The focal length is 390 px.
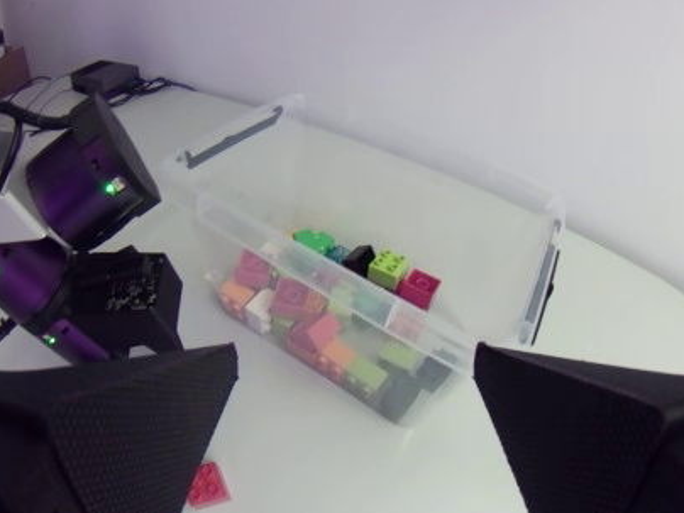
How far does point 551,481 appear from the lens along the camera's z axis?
6.0 centimetres

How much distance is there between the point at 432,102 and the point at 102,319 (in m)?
0.548

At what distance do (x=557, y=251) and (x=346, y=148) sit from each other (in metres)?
0.221

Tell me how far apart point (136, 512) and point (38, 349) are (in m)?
0.410

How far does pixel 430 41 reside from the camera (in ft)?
1.650

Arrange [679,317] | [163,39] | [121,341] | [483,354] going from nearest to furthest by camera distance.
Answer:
[483,354] < [121,341] < [679,317] < [163,39]

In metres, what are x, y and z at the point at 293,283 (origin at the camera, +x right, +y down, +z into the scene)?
(-0.032, 0.018, 0.257)

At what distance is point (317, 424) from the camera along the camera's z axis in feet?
1.029

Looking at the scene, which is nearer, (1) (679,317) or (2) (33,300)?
(2) (33,300)

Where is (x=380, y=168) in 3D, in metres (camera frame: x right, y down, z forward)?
(0.036, -0.084, 0.360)

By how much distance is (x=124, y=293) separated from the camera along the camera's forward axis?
0.602ft

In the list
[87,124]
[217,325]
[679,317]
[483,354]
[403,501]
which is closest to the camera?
[483,354]

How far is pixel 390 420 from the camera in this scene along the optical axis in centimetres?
31.8

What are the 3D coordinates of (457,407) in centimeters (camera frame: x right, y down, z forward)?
(10.8, 14.2, 33.2)

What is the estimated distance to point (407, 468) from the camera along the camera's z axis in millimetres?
289

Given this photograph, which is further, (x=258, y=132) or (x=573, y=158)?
(x=573, y=158)

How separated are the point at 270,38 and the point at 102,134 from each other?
60.7 cm

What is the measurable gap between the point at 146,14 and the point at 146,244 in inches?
28.28

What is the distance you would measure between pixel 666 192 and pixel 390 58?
0.484 metres

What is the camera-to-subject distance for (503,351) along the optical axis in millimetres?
87

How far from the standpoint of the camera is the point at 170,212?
49.6 centimetres

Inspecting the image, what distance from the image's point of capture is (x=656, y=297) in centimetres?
44.8

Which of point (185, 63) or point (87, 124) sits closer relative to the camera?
point (87, 124)
